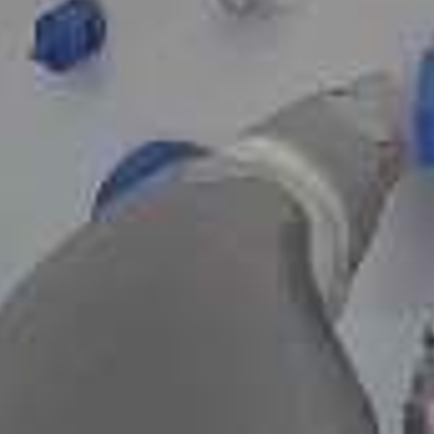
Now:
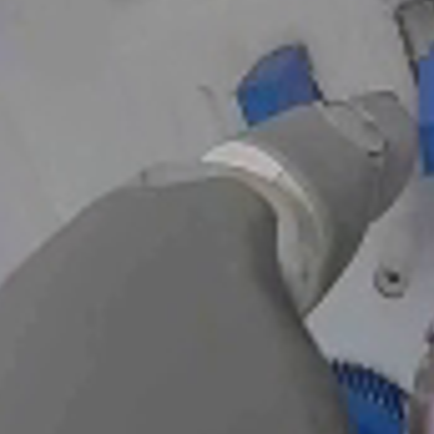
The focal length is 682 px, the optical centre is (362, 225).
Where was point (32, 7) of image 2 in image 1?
out of view
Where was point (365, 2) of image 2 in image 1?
out of view
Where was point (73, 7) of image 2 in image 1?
out of view
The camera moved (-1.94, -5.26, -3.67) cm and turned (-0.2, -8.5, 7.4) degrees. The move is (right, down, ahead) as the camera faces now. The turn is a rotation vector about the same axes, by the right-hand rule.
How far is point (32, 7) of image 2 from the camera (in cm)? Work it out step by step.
Same point in image 1: out of view, so can't triangulate
Depth ~ 19.8 cm
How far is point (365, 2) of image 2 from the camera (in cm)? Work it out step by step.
Same point in image 1: out of view, so can't triangulate
Depth ~ 15.5 cm
